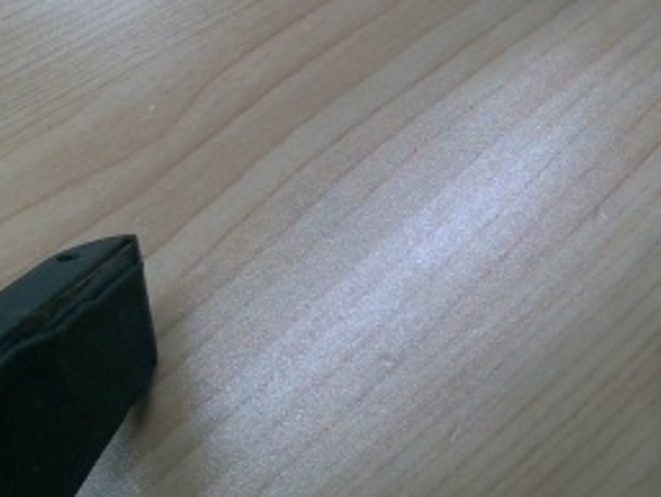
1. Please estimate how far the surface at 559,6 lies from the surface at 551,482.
4.1in.
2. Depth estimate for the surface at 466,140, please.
4.5in.
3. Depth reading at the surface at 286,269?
4.1in.
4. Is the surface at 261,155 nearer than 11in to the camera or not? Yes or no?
Yes.
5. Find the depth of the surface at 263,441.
3.6in.
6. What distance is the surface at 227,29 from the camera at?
5.1in.
